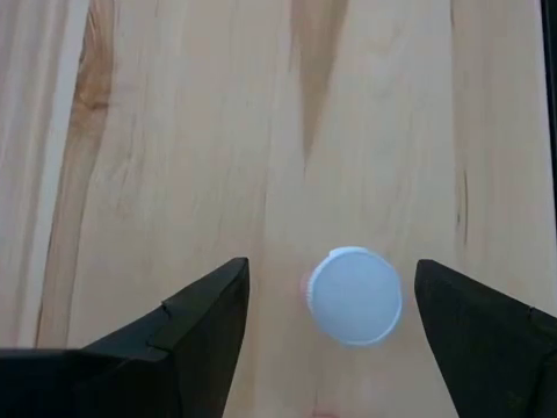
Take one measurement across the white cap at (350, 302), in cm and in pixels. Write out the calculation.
Physical size: about 2.6 cm
Edge pixels: (324, 331), (387, 263)
Size in pixels = sqrt((387 - 324)^2 + (331 - 263)^2) = 93 px
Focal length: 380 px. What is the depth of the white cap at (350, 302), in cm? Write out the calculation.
Distance from the camera = focal length * physical size / size in pixels = 380 * 2.6 / 93 = 10.6 cm
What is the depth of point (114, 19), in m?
0.18
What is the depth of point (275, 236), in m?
0.17
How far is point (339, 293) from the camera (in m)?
0.11
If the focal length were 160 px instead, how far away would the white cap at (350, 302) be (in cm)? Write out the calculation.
Distance from the camera = focal length * physical size / size in pixels = 160 * 2.6 / 93 = 4.5 cm
